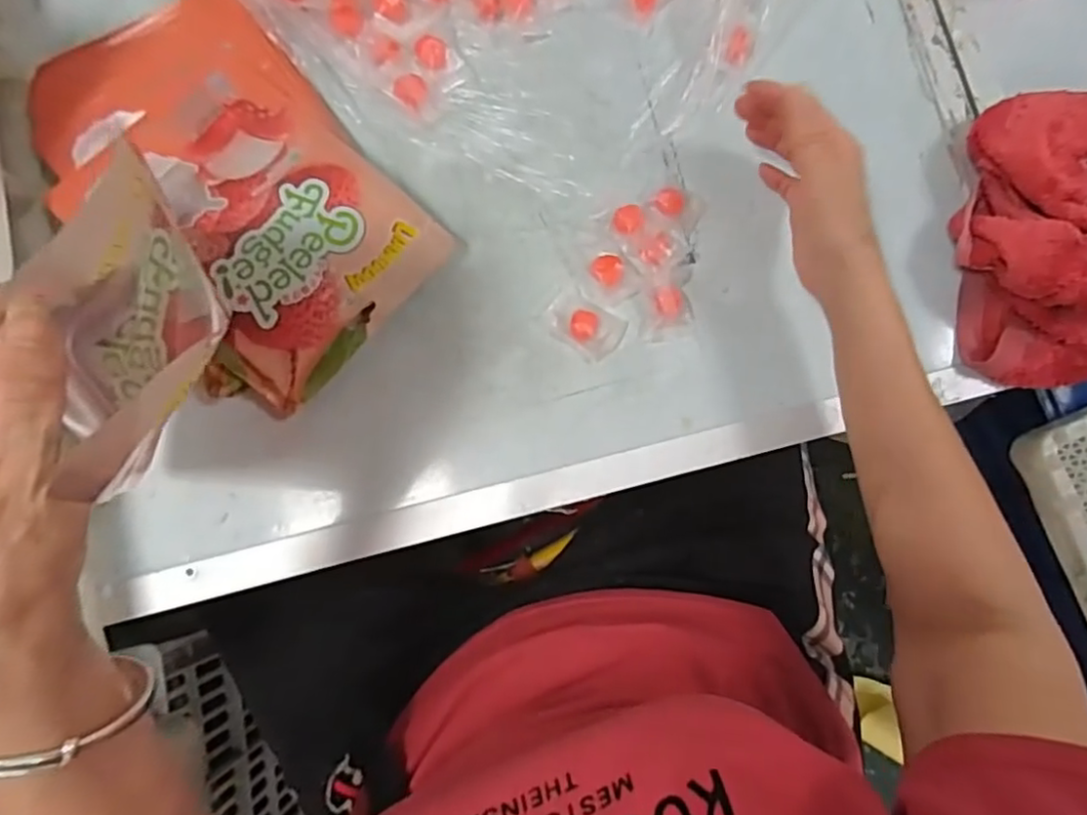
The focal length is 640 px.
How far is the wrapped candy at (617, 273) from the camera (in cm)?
44.4
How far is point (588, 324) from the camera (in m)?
0.429
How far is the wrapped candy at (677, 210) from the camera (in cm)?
45.5
